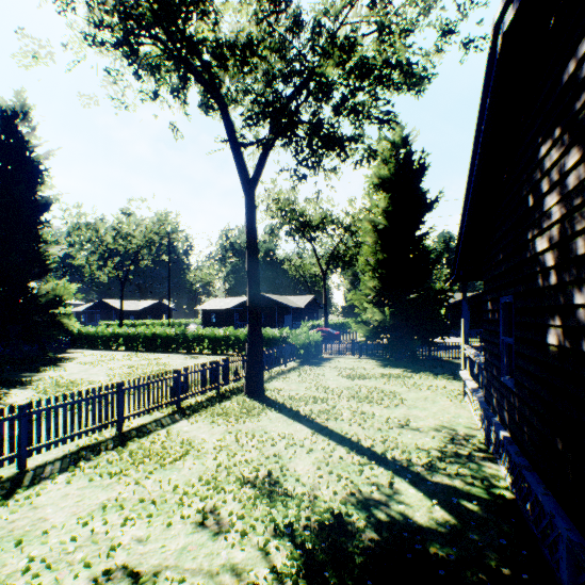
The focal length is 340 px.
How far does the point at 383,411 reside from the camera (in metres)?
11.2

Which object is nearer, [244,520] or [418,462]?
[244,520]

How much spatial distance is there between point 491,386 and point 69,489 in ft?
28.9

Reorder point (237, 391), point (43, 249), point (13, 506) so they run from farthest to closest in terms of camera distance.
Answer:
point (43, 249) > point (237, 391) > point (13, 506)

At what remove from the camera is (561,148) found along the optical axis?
384 centimetres

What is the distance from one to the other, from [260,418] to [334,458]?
358 cm

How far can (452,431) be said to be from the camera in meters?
9.29

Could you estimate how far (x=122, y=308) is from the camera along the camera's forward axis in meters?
57.4

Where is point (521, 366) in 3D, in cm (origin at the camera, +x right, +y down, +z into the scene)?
(354, 115, 525)

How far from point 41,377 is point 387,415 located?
1746 cm

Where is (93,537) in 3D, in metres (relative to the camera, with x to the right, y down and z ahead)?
(-2.91, 3.59, 4.75)

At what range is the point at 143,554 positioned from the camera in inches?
173

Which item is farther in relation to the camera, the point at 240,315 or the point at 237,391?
the point at 240,315

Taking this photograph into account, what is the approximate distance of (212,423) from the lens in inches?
392

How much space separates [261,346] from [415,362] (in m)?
13.3

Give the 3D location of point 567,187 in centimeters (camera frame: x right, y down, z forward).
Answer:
(287, -109, 366)

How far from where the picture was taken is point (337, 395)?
44.0 ft

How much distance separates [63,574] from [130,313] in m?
78.0

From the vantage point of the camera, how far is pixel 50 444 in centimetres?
753

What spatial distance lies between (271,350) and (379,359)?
30.2ft

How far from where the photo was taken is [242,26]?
1767 cm

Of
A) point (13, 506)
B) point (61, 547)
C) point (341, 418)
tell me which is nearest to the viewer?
point (61, 547)

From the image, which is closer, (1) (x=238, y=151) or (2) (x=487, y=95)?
(2) (x=487, y=95)
